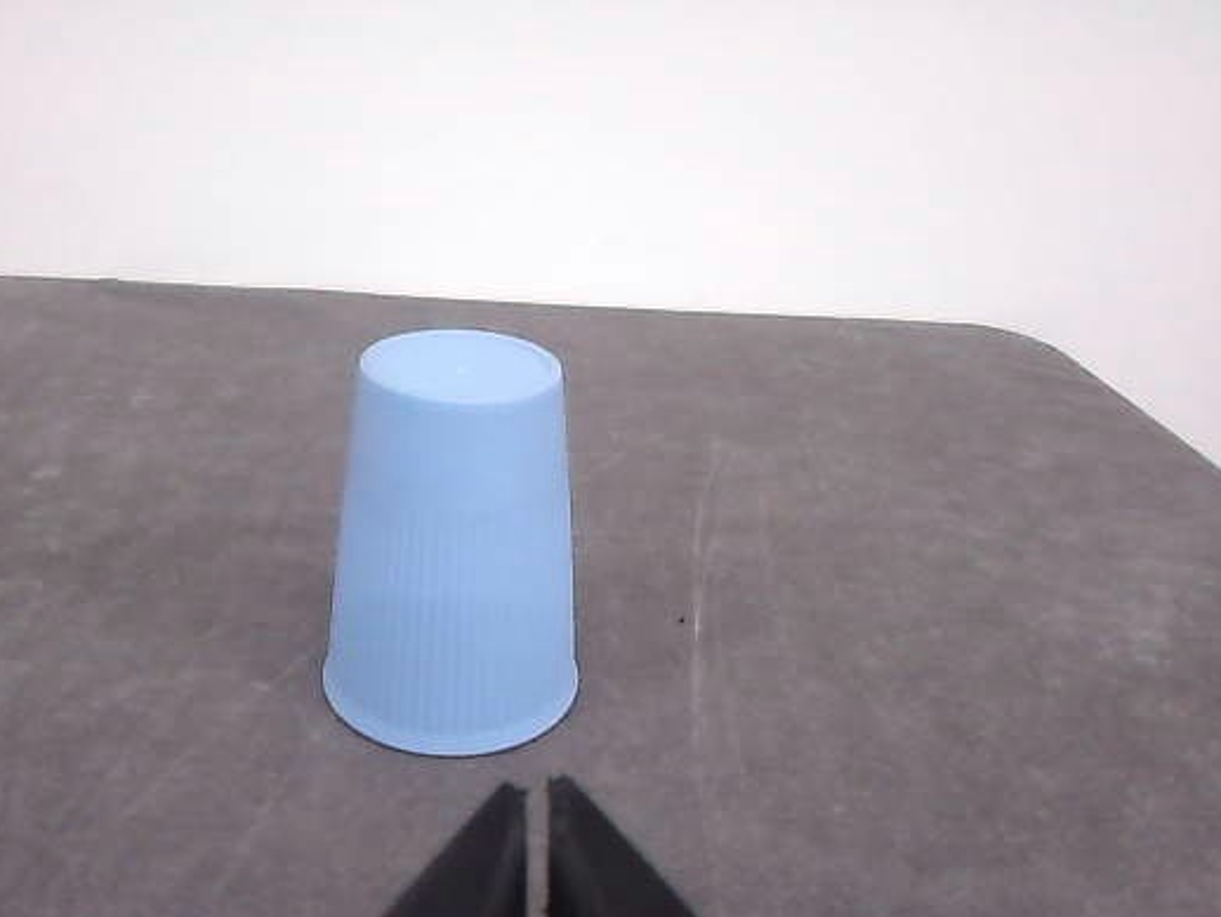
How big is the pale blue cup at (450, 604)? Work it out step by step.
Real size ~ 12.6 cm
Edge pixels: (450, 331), (450, 755)
Apparent size = 755 - 331 = 424 px
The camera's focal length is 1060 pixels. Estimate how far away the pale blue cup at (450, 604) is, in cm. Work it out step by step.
Distance from the camera = focal length * real size / apparent size = 1060 * 12.6 / 424 = 31.5 cm
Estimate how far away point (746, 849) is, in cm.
29.4
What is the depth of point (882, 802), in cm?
31.5
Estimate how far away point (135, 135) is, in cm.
65.0
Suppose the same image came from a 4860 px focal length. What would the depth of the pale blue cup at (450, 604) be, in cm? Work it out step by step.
Distance from the camera = focal length * real size / apparent size = 4860 * 12.6 / 424 = 144.4 cm
